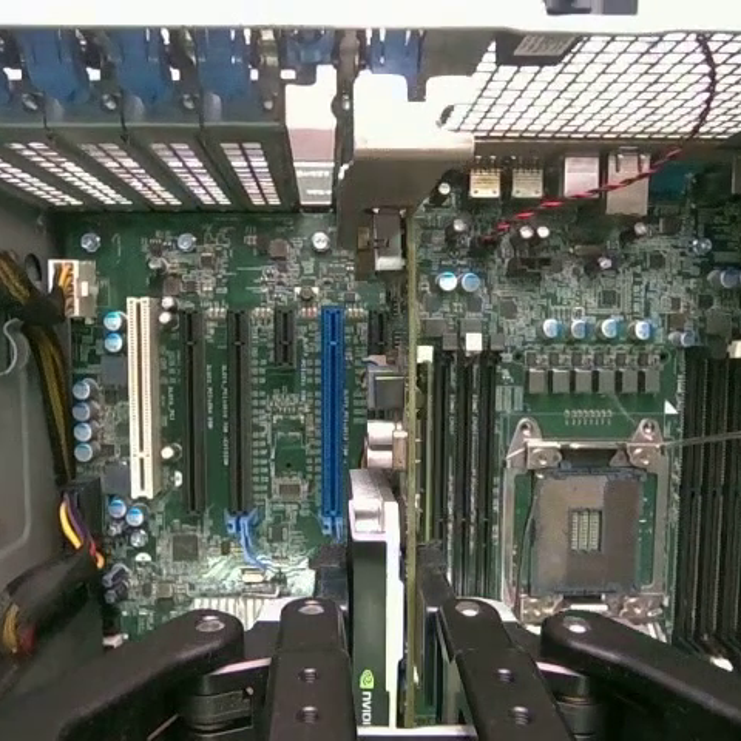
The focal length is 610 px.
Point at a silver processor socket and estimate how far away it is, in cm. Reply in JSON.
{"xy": [587, 517], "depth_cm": 27.7}
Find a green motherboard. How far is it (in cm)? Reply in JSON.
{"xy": [266, 263], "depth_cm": 26.8}
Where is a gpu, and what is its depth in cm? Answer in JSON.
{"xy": [375, 618], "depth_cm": 13.0}
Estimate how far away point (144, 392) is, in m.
0.258
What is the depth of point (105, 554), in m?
0.275
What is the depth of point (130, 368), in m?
0.255
